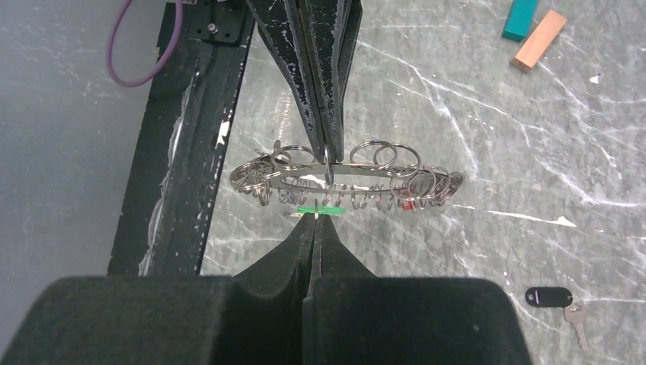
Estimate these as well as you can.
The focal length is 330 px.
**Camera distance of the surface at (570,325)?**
37.0 centimeters

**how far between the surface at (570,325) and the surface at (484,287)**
45.1 centimeters

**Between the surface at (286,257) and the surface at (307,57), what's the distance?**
7.1 centimeters

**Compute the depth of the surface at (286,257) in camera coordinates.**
9.2 centimeters

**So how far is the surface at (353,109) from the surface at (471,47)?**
16.8 centimeters

